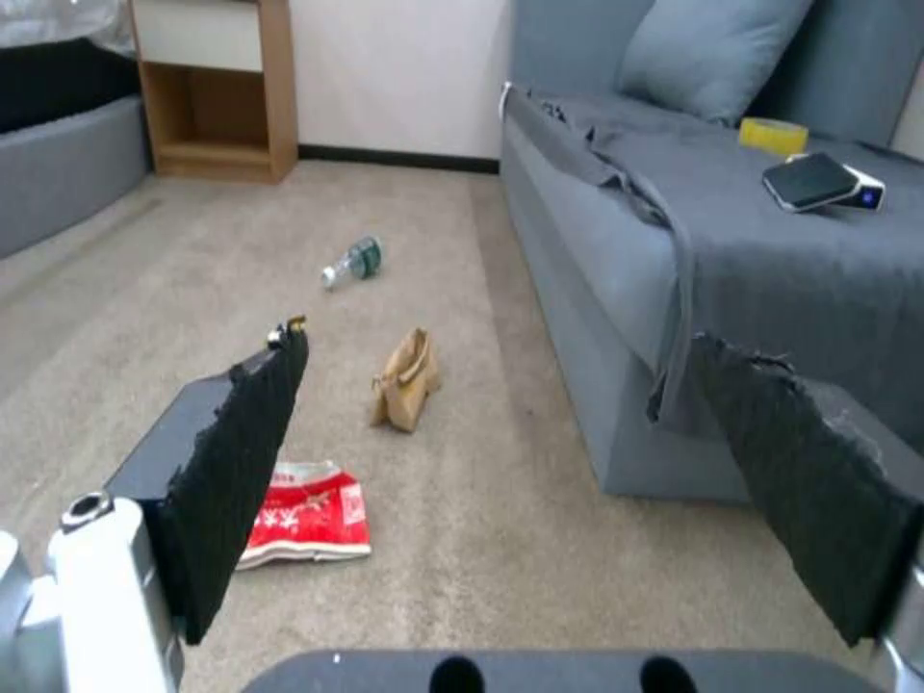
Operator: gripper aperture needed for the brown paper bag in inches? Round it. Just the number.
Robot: 3
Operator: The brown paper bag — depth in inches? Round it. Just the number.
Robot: 30
